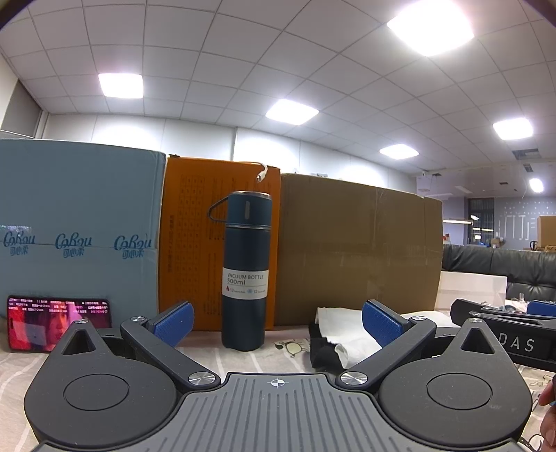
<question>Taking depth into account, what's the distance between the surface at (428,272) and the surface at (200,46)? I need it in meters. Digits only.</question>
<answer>2.550</answer>
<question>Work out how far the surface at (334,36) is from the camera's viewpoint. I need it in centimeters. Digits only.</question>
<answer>168.0</answer>
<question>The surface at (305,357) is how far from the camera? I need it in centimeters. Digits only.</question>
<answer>31.5</answer>
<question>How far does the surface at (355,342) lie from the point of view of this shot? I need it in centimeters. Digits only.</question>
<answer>28.2</answer>
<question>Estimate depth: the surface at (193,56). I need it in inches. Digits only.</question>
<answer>78.5</answer>
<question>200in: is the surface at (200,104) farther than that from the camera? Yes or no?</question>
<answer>no</answer>
